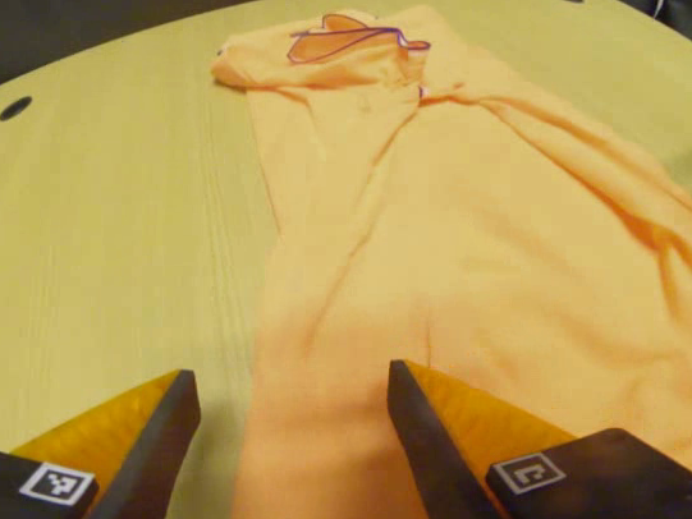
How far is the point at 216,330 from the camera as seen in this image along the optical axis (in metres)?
0.210

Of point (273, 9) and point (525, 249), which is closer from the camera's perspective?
point (525, 249)

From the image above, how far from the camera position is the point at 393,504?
0.149m

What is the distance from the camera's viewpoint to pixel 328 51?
12.26 inches

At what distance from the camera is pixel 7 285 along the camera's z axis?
22.8 cm

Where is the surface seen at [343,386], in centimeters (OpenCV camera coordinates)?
(0.0, 6.9, 18.7)

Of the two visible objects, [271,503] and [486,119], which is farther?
[486,119]

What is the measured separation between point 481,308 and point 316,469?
0.120 metres

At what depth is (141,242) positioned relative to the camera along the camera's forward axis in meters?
0.248

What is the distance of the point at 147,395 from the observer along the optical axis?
0.121 metres

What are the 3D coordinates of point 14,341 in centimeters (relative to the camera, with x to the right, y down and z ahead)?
(-21.3, 7.3, 20.1)

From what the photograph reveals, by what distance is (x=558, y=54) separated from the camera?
1.198ft

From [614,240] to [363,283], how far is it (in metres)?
0.164

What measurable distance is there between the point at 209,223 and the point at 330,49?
0.204m

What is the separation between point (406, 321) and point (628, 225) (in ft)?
0.560

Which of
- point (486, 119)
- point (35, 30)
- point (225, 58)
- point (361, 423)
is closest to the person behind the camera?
point (361, 423)

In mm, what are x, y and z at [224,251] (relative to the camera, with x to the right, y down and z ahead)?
(-73, -5, 241)

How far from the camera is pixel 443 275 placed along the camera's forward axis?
0.218m

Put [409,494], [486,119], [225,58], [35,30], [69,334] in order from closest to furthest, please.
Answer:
[409,494] → [69,334] → [486,119] → [225,58] → [35,30]

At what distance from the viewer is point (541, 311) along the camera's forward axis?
0.662 feet

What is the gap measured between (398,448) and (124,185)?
0.279 metres

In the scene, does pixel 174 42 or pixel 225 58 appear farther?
pixel 174 42

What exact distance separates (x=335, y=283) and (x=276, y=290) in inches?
1.26
